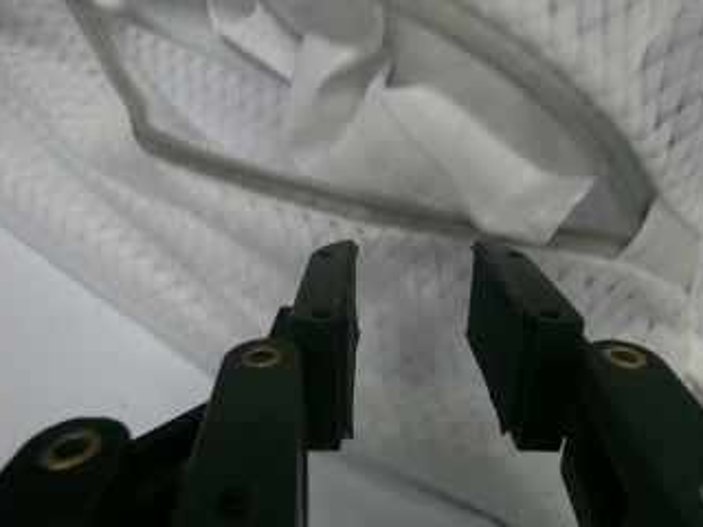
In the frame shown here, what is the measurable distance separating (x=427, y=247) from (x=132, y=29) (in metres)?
0.129

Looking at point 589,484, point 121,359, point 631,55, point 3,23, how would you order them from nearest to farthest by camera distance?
point 589,484
point 631,55
point 121,359
point 3,23

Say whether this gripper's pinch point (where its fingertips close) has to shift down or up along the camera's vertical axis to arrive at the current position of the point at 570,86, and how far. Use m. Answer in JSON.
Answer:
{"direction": "up", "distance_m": 0.043}

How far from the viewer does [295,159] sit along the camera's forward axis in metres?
0.135

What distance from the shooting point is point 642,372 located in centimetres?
6.4

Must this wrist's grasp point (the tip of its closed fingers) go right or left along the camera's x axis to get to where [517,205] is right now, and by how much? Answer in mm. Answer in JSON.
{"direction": "right", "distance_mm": 21}

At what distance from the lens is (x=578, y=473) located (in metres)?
0.064

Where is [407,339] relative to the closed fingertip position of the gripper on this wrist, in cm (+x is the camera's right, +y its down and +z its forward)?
(0.0, 1.2, 0.4)

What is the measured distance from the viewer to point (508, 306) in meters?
0.078

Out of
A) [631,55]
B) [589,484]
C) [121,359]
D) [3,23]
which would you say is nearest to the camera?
[589,484]

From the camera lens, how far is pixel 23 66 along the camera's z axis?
0.533 feet

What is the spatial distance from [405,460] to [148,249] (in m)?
0.089

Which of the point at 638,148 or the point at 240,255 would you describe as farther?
the point at 240,255

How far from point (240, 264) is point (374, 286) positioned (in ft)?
0.128

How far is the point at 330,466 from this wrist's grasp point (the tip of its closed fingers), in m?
0.049

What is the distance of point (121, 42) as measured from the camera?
164 millimetres

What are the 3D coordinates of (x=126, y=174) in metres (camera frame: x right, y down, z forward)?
(-0.067, -0.026, 0.144)

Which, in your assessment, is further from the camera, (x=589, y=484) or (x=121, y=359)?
(x=121, y=359)

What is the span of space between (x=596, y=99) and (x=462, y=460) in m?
0.081

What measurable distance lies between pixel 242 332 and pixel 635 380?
0.088 m

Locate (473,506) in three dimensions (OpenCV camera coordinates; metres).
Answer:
(0.026, 0.052, 0.100)

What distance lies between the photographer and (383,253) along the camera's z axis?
120 mm

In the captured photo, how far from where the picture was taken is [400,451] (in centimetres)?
10.4

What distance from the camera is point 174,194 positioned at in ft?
0.465

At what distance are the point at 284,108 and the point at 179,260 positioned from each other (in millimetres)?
56

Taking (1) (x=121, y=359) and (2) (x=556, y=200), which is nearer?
(2) (x=556, y=200)

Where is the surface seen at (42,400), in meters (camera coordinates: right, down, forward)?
(-0.081, 0.036, 0.129)
